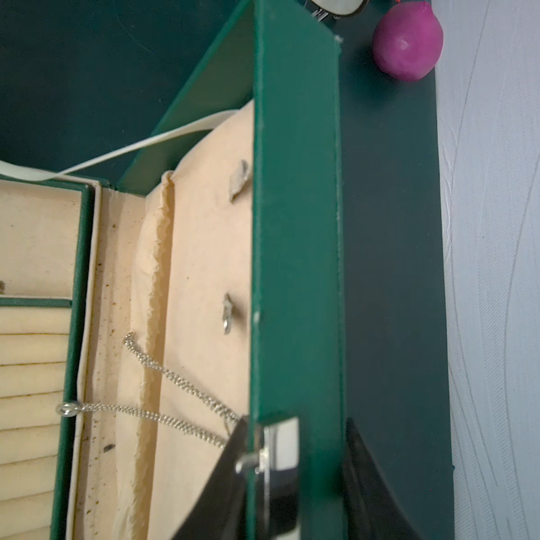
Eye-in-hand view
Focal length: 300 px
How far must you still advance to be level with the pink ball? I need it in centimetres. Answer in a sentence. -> Depth-wise, along the approach, the pink ball lies in front of the fingers by 36.0 centimeters.
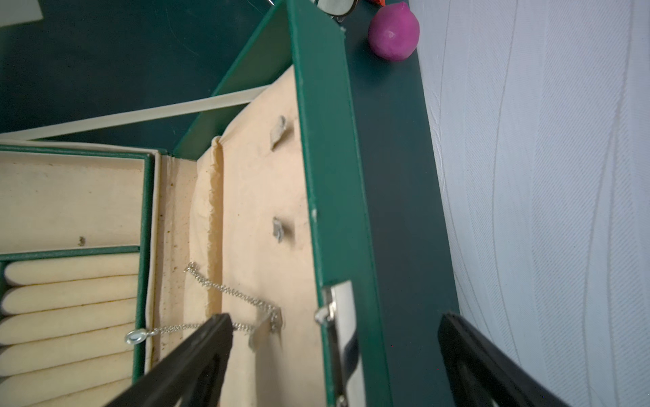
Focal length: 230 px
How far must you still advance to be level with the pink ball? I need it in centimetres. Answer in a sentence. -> Depth-wise, along the approach, the pink ball lies in front of the fingers by 36.9 centimeters.
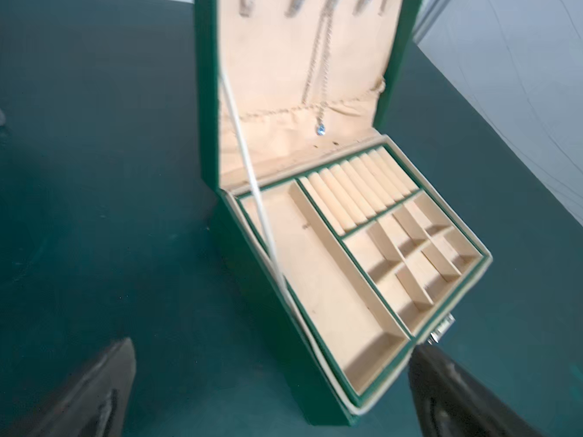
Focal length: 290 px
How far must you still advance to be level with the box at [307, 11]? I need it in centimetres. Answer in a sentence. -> Depth-wise, along the approach, the box lies in front of the fingers by 18.7 centimeters.
